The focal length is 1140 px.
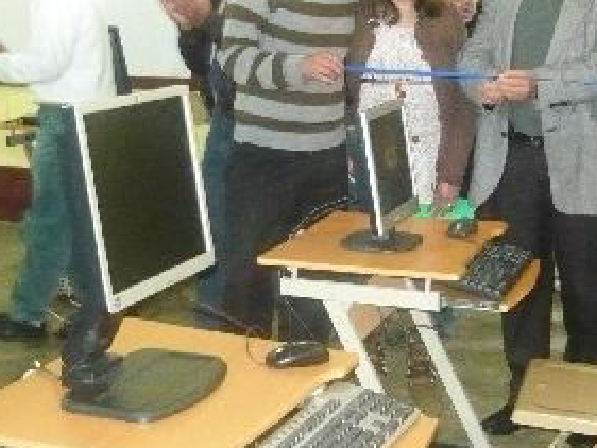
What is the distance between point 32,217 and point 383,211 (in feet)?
6.50

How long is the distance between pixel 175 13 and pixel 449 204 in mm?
1359

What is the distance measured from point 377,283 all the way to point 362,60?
2.96 feet

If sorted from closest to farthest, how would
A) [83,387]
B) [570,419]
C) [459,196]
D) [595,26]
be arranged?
[83,387], [570,419], [595,26], [459,196]

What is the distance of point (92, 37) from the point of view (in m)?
4.07

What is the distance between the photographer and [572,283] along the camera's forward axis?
10.8 feet

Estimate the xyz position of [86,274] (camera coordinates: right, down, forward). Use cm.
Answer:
(-35, 8, 185)

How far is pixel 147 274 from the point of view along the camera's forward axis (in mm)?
1973

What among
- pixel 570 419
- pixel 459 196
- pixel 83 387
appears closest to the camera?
pixel 83 387

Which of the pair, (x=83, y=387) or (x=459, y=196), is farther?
(x=459, y=196)

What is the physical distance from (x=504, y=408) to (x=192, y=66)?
1821 mm

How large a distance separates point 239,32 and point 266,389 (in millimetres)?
1571

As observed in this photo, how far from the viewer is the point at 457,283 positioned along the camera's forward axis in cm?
265

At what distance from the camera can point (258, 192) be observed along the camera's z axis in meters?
3.32

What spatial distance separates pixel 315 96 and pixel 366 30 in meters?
0.32

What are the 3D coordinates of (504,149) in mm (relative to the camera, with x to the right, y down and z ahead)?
(597, -216, 3309)

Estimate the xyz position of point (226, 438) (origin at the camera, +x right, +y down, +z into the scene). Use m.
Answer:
(-0.11, 0.32, 1.71)

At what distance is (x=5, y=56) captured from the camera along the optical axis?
12.6ft

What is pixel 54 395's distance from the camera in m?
1.88

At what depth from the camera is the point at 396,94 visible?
350 cm

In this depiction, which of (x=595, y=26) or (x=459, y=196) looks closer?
(x=595, y=26)

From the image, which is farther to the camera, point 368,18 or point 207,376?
point 368,18

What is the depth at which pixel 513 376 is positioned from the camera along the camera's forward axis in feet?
11.6
